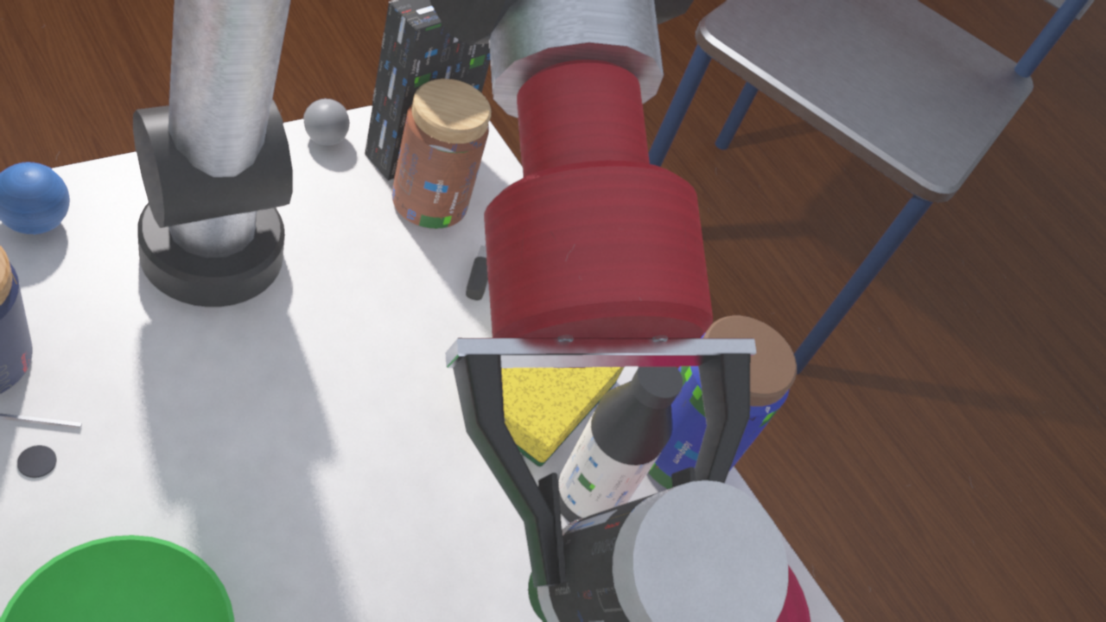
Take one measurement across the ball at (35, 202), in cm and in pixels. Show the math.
Actual span ≈ 5.1 cm
Edges: (35, 163), (35, 233)
Apparent span = 233 - 163 = 70 px
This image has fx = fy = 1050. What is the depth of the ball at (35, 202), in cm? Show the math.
Distance = focal length * actual span / apparent span = 1050 * 5.1 / 70 = 76.5 cm
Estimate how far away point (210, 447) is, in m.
0.72
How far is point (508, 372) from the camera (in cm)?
79.1
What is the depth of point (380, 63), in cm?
84.8
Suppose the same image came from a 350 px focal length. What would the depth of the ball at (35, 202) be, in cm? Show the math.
Distance = focal length * actual span / apparent span = 350 * 5.1 / 70 = 25.5 cm
